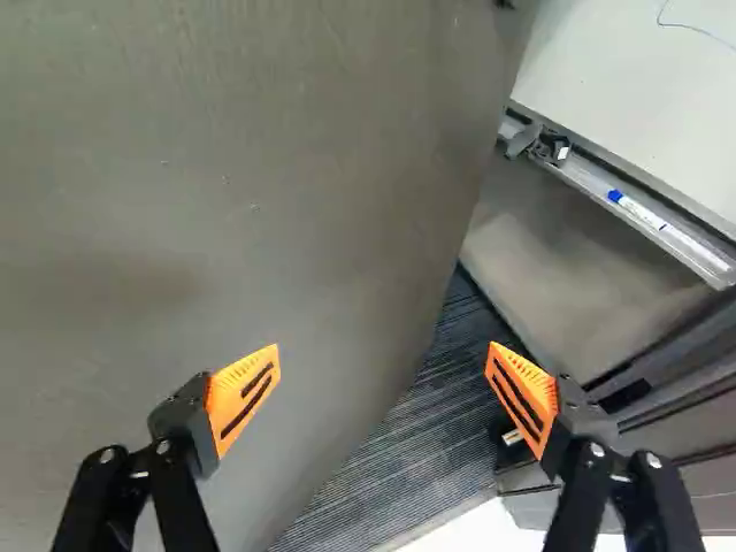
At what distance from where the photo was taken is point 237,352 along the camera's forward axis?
0.736 feet

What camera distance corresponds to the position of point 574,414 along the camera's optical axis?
0.12 metres

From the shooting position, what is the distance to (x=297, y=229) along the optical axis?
200 mm

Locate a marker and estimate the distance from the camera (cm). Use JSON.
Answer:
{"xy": [667, 229], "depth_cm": 49.2}

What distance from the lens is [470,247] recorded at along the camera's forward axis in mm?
1280

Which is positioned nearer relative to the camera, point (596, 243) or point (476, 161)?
point (476, 161)

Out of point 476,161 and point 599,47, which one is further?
point 599,47

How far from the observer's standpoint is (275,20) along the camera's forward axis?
12.0 centimetres

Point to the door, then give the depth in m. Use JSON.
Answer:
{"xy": [230, 229], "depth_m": 0.162}

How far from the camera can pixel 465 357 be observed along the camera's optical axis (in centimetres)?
105.4

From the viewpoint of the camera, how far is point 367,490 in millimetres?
790

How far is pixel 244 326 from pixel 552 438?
0.21 meters

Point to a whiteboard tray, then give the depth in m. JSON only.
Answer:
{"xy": [587, 178], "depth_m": 0.601}

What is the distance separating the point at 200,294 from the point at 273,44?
5.54 inches

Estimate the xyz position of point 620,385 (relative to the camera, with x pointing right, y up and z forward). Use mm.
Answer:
(593, -244, 661)

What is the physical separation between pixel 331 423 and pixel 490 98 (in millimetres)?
572

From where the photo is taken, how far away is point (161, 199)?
12.8 cm

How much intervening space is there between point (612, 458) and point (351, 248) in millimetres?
222

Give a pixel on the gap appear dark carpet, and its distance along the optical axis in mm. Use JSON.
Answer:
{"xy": [403, 460], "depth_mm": 839}

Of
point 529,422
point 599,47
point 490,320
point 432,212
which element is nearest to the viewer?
point 529,422

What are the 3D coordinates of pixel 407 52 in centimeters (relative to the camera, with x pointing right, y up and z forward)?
(2.0, 15.8, 18.4)
